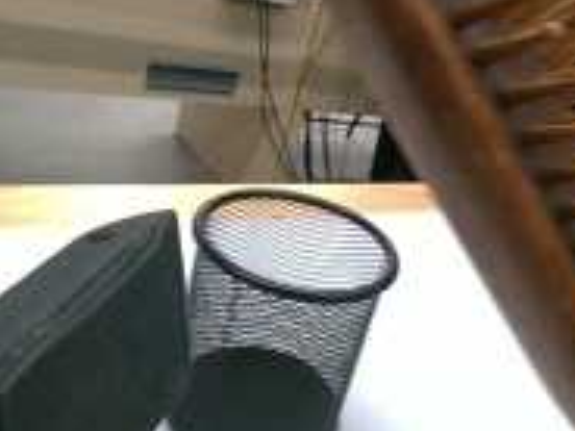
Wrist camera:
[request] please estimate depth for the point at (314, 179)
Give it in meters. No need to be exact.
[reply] 2.00 meters
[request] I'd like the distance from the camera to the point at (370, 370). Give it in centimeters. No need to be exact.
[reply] 39 centimeters
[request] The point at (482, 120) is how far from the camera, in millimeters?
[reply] 97 millimeters
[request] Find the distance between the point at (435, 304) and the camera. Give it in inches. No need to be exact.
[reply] 19 inches
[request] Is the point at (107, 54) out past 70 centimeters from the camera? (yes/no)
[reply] yes
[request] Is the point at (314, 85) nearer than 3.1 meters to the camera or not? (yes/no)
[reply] yes
